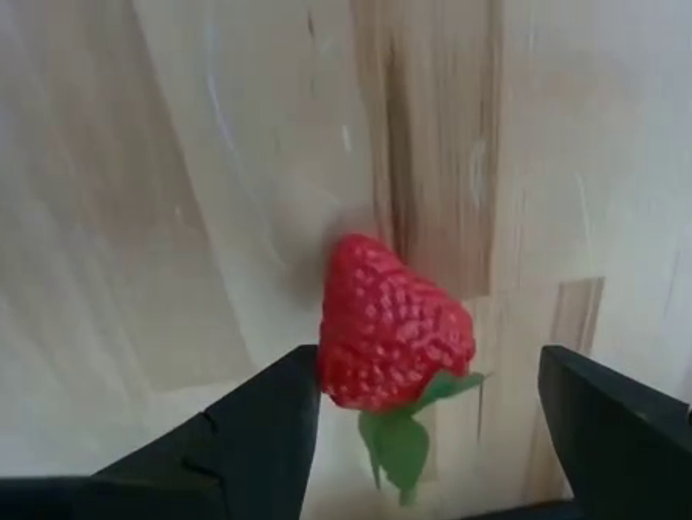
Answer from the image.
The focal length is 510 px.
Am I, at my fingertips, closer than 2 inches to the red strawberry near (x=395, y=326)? yes
